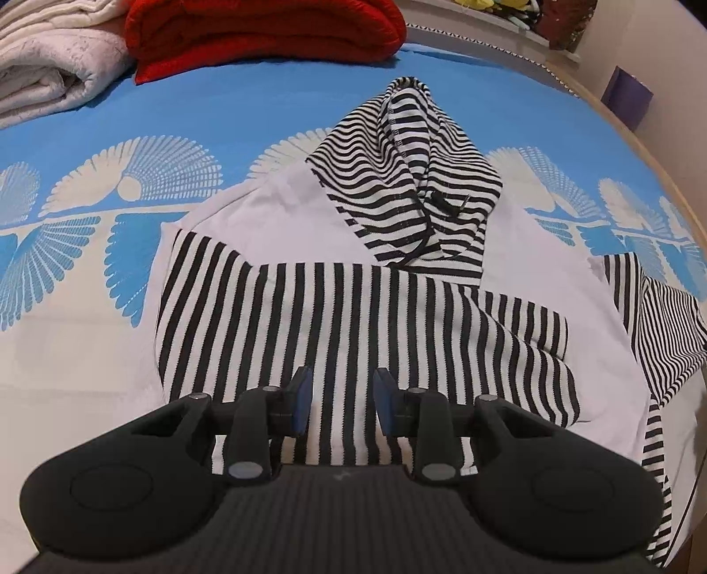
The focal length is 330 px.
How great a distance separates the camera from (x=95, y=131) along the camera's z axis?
37.5cm

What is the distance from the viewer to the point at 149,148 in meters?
0.36

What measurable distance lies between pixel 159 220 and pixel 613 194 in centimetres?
75.8

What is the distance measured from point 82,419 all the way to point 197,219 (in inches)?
8.47

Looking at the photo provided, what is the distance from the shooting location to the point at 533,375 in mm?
245

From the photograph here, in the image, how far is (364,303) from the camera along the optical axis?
262mm

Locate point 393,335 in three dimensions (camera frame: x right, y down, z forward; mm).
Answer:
(37, 31, 253)

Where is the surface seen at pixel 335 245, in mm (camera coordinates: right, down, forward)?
(-9, -46, 297)

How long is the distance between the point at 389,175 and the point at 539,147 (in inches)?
14.84

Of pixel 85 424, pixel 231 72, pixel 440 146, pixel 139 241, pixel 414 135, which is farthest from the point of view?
pixel 231 72

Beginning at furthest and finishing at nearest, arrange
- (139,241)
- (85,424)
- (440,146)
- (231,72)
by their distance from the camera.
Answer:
(231,72) → (440,146) → (139,241) → (85,424)

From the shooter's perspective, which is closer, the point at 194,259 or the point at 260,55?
the point at 194,259

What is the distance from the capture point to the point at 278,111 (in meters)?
0.43

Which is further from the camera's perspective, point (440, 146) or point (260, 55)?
point (260, 55)

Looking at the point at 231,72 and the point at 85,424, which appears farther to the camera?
the point at 231,72

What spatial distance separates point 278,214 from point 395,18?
21.13 inches

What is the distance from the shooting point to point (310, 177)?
31.1cm

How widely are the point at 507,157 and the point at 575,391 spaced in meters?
0.37

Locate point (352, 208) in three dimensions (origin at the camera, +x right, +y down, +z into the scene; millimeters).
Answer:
(7, -87, 319)

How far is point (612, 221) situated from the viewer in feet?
1.36

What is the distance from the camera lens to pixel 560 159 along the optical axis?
485 millimetres

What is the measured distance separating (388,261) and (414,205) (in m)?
0.06

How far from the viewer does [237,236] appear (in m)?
0.29
